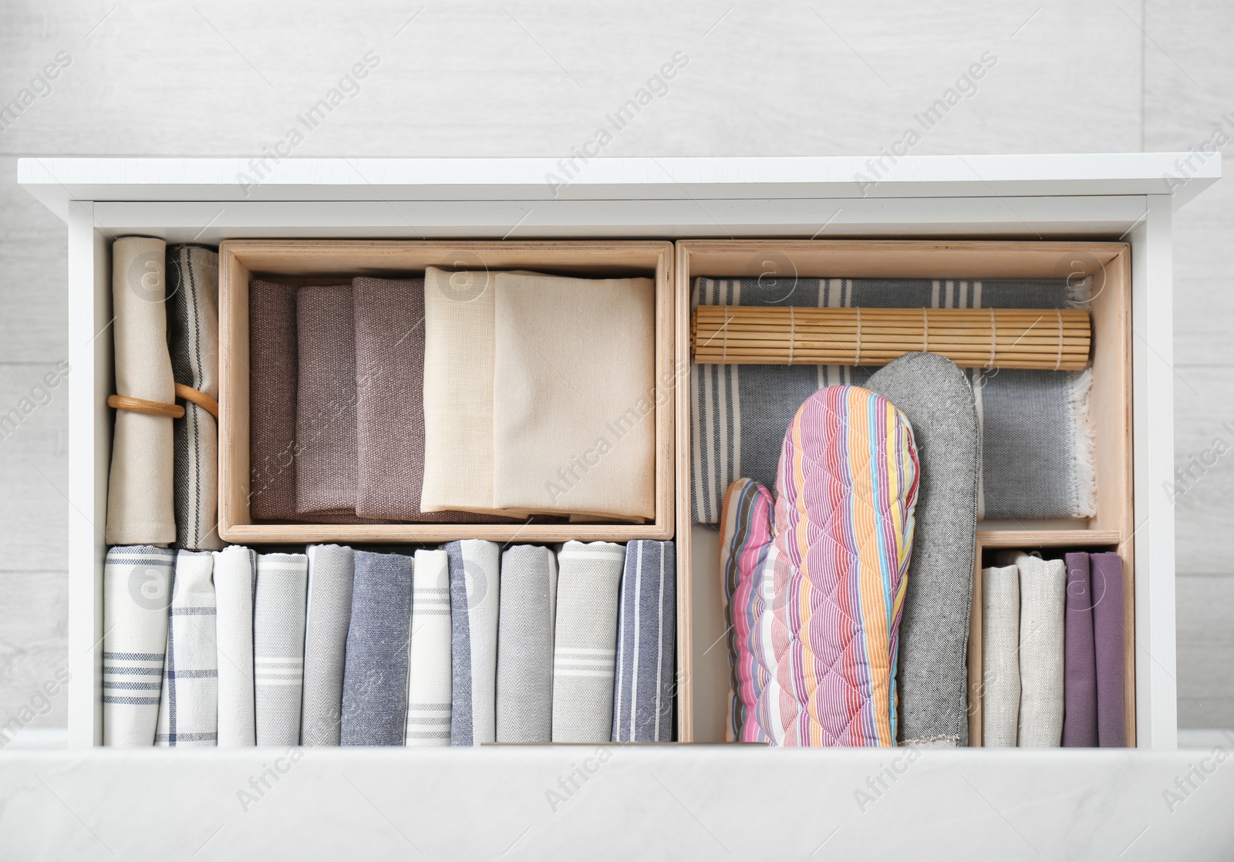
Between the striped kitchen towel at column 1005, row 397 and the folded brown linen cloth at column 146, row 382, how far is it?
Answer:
61.4cm.
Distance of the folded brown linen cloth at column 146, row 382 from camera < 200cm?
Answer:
Yes.
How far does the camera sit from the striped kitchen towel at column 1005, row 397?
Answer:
90.7cm.
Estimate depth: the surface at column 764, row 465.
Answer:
91.1cm.
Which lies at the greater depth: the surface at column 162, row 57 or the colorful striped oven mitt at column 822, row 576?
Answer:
The surface at column 162, row 57.
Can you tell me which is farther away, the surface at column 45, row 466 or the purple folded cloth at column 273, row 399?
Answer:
The surface at column 45, row 466.
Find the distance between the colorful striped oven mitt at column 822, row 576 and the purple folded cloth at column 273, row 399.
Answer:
41.1cm.
